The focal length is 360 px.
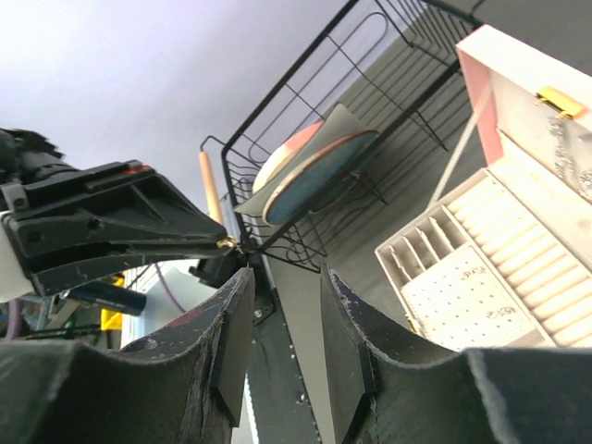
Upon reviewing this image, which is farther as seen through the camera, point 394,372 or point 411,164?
point 411,164

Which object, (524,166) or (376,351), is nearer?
(376,351)

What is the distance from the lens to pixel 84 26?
2.060 feet

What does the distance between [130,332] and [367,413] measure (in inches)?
43.80

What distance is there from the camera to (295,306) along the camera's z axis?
65.2 cm

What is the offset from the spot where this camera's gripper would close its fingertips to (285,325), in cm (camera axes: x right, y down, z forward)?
(-1.5, 15.9, 50.1)

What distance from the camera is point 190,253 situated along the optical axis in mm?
244

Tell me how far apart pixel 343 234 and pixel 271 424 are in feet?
1.098

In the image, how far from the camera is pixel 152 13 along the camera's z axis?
644 millimetres

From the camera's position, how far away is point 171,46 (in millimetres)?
690

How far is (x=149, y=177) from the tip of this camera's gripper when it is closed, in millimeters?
169

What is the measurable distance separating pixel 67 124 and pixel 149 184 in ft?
1.992

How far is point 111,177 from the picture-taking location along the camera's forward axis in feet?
0.846

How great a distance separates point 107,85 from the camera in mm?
704

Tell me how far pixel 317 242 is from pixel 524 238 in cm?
35.7

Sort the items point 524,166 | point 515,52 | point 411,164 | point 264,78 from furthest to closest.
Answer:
point 264,78 → point 411,164 → point 524,166 → point 515,52

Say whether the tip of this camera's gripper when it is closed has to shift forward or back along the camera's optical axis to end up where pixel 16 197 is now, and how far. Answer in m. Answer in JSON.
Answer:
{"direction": "forward", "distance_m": 0.067}

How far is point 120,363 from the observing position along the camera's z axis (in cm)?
3.9

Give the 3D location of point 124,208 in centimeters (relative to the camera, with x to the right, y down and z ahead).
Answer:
(-12.1, -1.2, 25.4)

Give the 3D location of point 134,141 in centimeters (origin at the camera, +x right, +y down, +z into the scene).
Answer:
(-35.7, -18.4, 79.8)

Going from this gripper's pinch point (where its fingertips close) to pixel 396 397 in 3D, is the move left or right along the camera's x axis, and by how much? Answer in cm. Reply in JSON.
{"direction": "right", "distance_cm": 1.8}

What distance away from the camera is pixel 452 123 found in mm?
564

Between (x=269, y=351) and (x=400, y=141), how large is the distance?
433mm

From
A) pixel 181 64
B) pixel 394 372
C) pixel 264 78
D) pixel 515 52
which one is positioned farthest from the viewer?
pixel 264 78

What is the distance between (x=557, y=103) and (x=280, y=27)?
24.44 inches

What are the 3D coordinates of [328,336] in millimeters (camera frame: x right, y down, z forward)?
(11, 36, 117)
